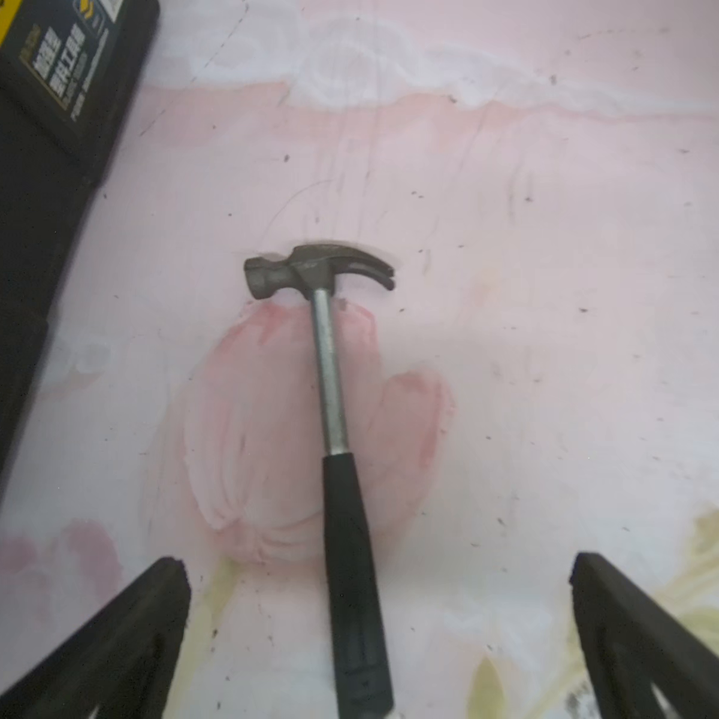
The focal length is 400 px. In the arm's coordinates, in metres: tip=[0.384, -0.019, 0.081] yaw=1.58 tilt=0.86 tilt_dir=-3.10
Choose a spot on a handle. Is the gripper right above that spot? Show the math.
Handle: at (364, 692)
Going straight down, the gripper lands at: (387, 558)
Error right in the image ≈ -0.008 m
Error up in the image ≈ -0.037 m
Image right, in the arm's axes = (cos(yaw), sin(yaw)) = (cos(1.58), sin(1.58)) = (-0.009, 1.000)
Image up, in the arm's axes = (-sin(yaw), cos(yaw)) = (-1.000, -0.009)
Move = error right · image right + error up · image up = -0.008 · (-0.009, 1.000) + (-0.037) · (-1.000, -0.009) = (0.037, -0.008) m
Target = tip + move = (0.384, -0.019) + (0.037, -0.008) = (0.421, -0.027) m
Length of the move = √(0.037² + (-0.008)²) = 0.038 m
Lined up (within 0.02 m)? 0.038 ≥ 0.02, so no
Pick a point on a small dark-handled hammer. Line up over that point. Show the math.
Small dark-handled hammer: at (308, 271)
Going straight down, the gripper lands at: (387, 558)
Error right in the image ≈ -0.032 m
Error up in the image ≈ 0.107 m
Image right, in the arm's axes = (cos(yaw), sin(yaw)) = (cos(1.58), sin(1.58)) = (-0.009, 1.000)
Image up, in the arm's axes = (-sin(yaw), cos(yaw)) = (-1.000, -0.009)
Move = error right · image right + error up · image up = -0.032 · (-0.009, 1.000) + 0.107 · (-1.000, -0.009) = (-0.107, -0.033) m
Target = tip + move = (0.384, -0.019) + (-0.107, -0.033) = (0.277, -0.052) m
Length of the move = √((-0.107)² + (-0.033)²) = 0.112 m
Lined up already (within 0.02 m)? 0.112 ≥ 0.02, so no
